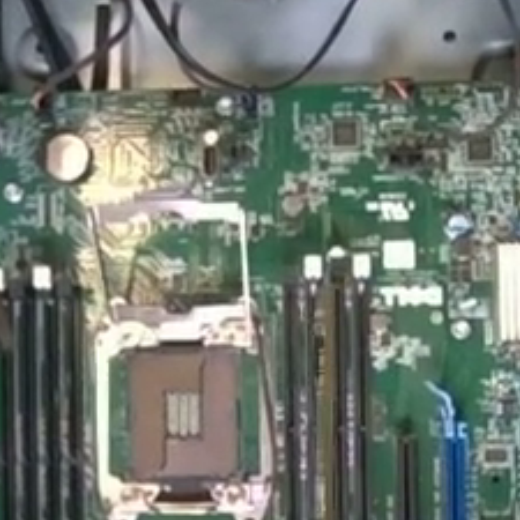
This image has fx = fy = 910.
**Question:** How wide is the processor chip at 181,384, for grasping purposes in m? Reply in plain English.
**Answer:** Around 0.049m across.

